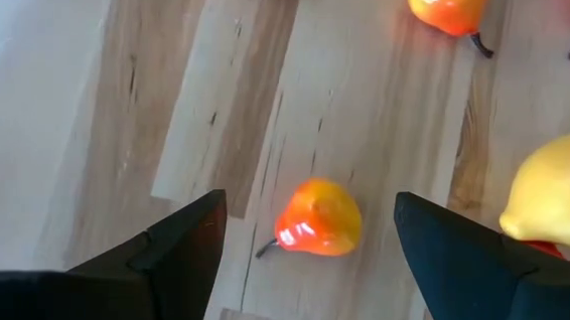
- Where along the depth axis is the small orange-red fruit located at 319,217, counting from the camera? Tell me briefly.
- 122 mm.
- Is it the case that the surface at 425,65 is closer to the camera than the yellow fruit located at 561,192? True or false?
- False
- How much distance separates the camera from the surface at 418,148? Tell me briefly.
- Approximately 151 mm.
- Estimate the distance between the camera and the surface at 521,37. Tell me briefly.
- Around 155 mm.
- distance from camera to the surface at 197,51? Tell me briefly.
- About 152 mm from the camera.
